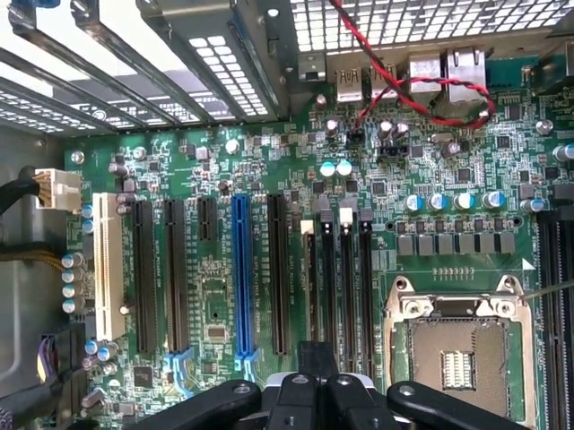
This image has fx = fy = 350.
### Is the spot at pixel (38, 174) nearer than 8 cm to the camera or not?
Nope.

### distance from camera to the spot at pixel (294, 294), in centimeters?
Approx. 20.3 cm.

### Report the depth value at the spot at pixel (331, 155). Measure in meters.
Approx. 0.203 m.

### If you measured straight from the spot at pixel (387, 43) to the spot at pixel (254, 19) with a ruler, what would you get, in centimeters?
Approx. 7.4 cm.

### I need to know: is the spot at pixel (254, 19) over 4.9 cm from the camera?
Yep.

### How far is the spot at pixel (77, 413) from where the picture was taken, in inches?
Approx. 8.3 in.

